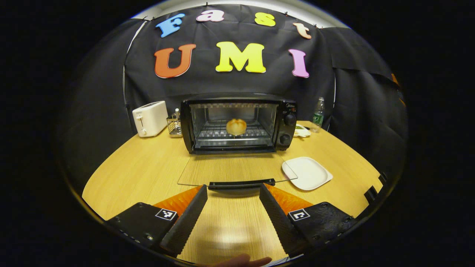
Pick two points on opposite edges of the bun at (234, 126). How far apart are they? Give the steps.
Real size ≈ 6.5 cm
Opposite edges: (226, 126), (246, 127)
Size in pixels = sqrt((246 - 226)^2 + (127 - 126)^2) = 20 px
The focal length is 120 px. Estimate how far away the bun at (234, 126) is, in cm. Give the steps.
Distance from the camera = focal length * real size / size in pixels = 120 * 6.5 / 20 = 39.0 cm
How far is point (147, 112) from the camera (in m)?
0.39
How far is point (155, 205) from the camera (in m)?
0.07
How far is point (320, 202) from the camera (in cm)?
17.2
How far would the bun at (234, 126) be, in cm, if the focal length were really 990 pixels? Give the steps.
Distance from the camera = focal length * real size / size in pixels = 990 * 6.5 / 20 = 321.8 cm
